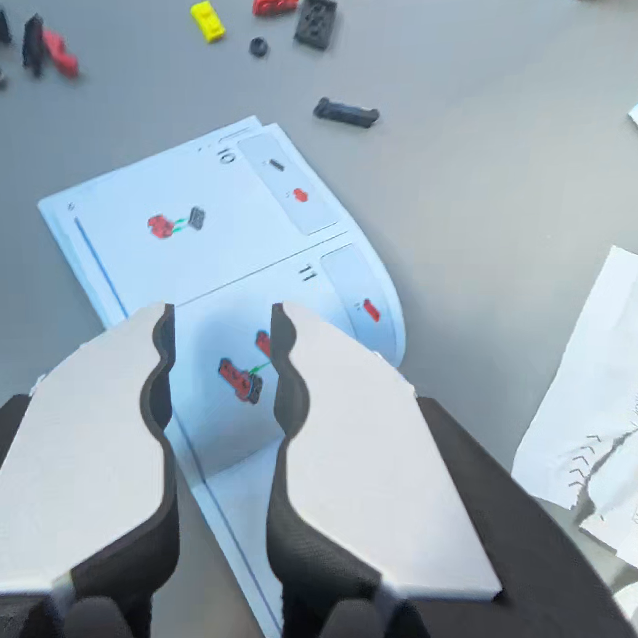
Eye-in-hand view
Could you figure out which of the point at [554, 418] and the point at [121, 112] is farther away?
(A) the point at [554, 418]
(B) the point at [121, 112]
(A)
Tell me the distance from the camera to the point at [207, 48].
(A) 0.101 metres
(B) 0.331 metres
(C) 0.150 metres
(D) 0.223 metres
(D)
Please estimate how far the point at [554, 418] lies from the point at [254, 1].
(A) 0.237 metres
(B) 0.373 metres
(A)
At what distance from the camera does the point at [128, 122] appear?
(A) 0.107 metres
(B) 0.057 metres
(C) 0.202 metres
(C)
